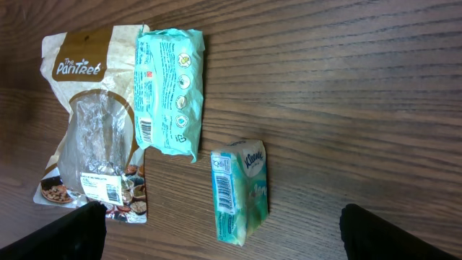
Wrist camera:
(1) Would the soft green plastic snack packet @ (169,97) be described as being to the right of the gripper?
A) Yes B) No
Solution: B) No
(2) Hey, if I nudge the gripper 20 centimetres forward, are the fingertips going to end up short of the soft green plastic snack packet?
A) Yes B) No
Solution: B) No
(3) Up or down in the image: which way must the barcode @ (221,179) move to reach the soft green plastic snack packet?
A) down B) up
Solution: B) up
